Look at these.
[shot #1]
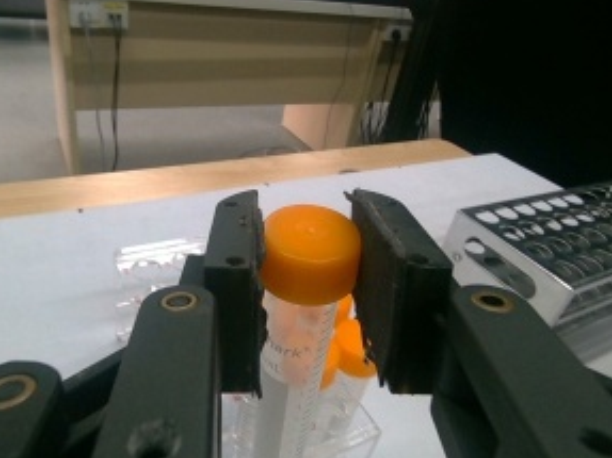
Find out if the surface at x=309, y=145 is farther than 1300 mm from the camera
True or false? True.
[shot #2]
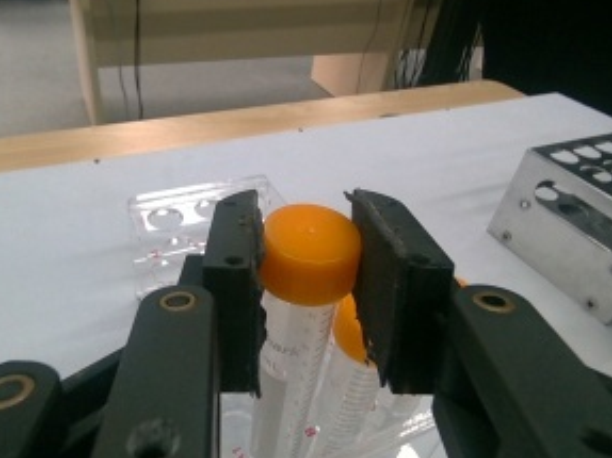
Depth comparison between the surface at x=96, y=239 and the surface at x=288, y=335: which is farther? The surface at x=96, y=239.
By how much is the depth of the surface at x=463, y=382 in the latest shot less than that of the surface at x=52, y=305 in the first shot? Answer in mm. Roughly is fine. 235 mm.
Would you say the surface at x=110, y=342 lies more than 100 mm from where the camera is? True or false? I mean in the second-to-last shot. True.
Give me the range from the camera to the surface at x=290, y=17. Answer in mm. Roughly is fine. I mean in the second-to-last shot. 1618 mm.
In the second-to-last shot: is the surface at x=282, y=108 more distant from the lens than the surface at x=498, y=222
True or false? True.
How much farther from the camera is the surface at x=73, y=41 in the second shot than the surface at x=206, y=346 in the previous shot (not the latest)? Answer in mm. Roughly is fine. 2421 mm.
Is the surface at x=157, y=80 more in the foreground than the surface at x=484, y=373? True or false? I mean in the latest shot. False.
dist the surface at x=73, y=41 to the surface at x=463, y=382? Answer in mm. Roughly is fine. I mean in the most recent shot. 2964 mm.
